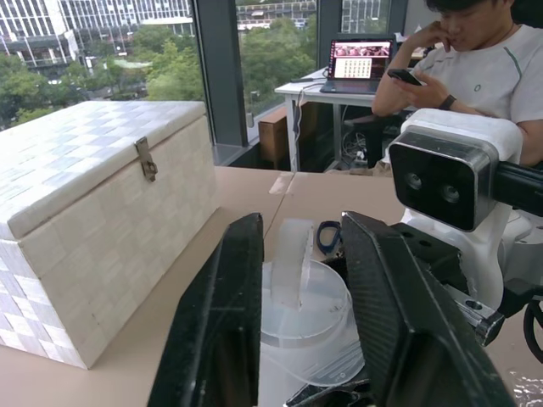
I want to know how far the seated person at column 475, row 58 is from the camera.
It's roughly 87.8 cm from the lens.
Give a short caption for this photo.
Robot gripper at a table by office windows
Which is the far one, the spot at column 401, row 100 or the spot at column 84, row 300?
The spot at column 401, row 100 is more distant.
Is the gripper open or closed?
The gripper is open, with a gap between its two black fingers.
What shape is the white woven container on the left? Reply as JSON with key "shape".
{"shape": "rectangular box"}
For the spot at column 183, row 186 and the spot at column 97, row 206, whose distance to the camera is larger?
I think the spot at column 183, row 186.
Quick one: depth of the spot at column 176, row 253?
Estimated at 45.1 cm.
